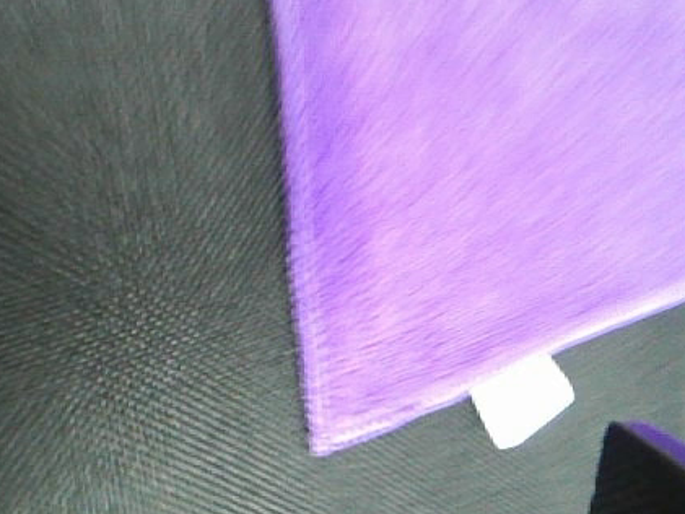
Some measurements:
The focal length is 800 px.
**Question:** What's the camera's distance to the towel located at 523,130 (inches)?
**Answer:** 7.1 in

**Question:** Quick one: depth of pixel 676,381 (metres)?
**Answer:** 0.245 m

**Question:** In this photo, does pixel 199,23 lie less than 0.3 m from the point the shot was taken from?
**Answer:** yes

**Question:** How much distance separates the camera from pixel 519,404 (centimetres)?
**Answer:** 20.4 cm

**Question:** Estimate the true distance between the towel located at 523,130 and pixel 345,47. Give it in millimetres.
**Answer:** 53 mm

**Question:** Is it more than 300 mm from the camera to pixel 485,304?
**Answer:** no

